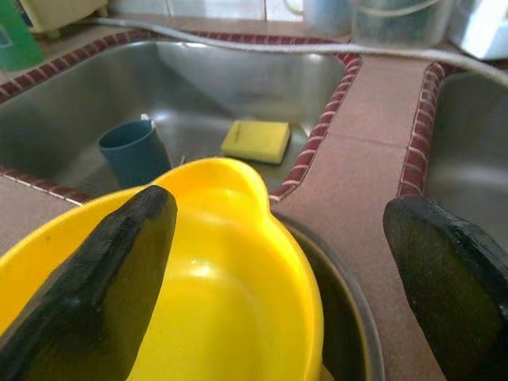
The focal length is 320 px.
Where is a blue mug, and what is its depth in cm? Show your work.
Location: (132, 148)
Opposite edges: (110, 166), (160, 140)
Apparent size = √((160 − 110)² + (166 − 140)²) = 56 px
True size ≈ 7.2 cm
Distance = focal length × true size / apparent size = 320 × 7.2 / 56 = 41.1 cm
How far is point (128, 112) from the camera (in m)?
0.561
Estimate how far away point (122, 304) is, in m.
0.063
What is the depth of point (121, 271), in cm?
6.2
